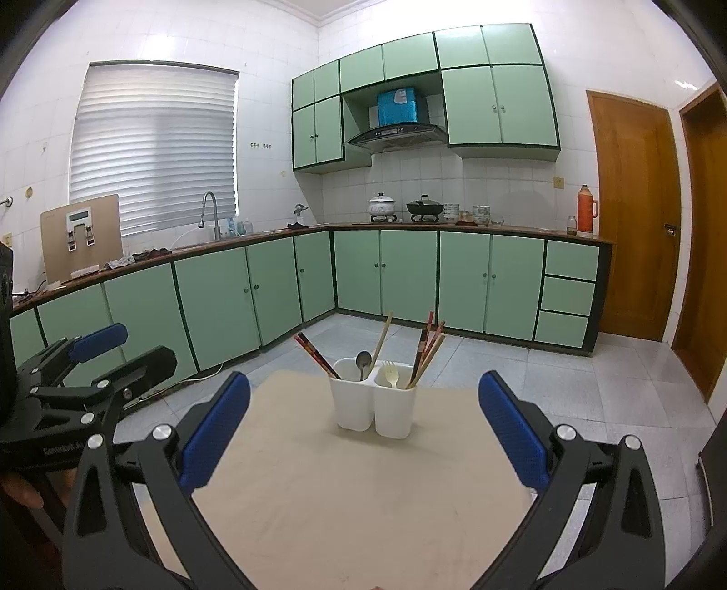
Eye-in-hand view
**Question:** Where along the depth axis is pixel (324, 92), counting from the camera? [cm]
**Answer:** Depth: 202.4 cm.

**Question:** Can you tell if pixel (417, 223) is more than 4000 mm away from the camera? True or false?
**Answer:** False.

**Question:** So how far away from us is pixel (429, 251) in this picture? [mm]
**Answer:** About 1887 mm.

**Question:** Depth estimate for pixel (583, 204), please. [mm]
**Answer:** I'd estimate 1327 mm.

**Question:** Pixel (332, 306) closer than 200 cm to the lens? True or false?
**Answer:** False.

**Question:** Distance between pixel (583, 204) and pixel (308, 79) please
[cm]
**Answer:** Roughly 259.0 cm.

